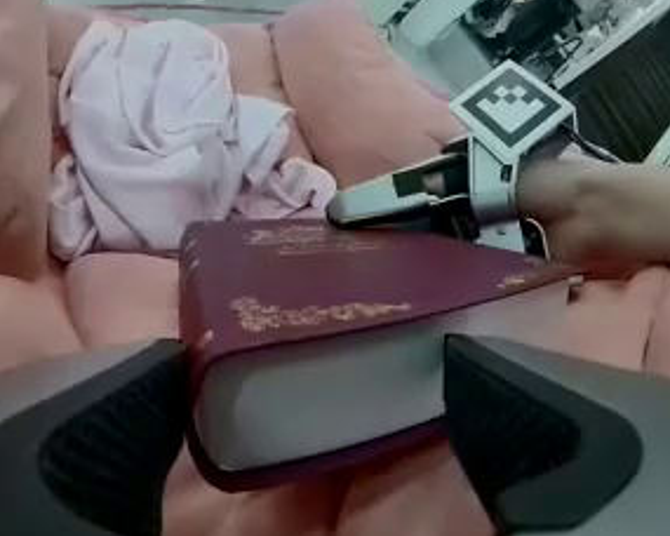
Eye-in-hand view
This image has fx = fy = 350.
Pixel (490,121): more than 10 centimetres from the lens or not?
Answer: Yes
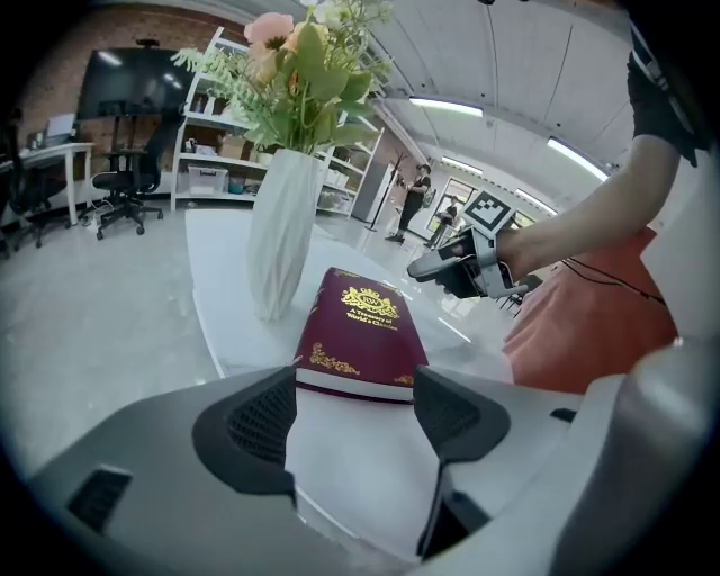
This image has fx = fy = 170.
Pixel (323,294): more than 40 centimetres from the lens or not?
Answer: No
